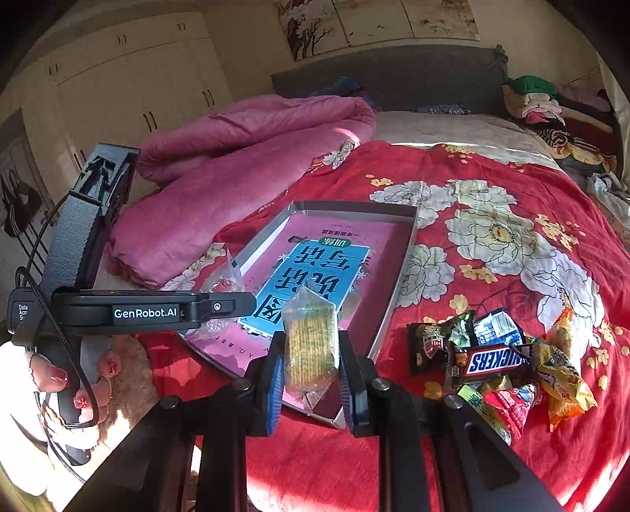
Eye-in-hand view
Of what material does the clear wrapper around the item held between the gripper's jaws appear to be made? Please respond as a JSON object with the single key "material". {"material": "plastic"}
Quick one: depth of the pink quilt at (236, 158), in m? 0.622 m
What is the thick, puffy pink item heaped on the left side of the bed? A pink quilt
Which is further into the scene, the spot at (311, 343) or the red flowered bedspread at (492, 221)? the red flowered bedspread
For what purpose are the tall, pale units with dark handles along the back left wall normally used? They are normally used for storing clothes and other household belongings.
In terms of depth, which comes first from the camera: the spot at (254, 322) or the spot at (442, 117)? the spot at (254, 322)
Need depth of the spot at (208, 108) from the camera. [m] 2.025 m
